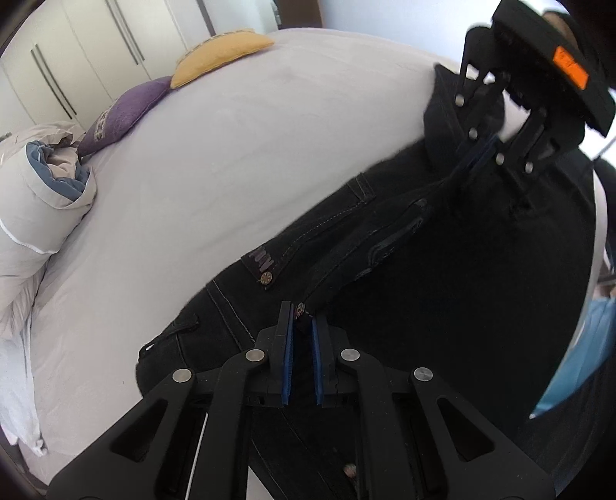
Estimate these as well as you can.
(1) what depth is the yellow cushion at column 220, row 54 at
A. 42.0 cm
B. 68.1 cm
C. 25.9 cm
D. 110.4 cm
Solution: B
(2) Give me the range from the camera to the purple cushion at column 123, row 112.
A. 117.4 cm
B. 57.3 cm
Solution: B
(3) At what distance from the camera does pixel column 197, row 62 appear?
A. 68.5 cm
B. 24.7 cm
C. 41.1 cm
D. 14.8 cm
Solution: A
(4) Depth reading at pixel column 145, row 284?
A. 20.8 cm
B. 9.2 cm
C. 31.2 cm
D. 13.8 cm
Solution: C
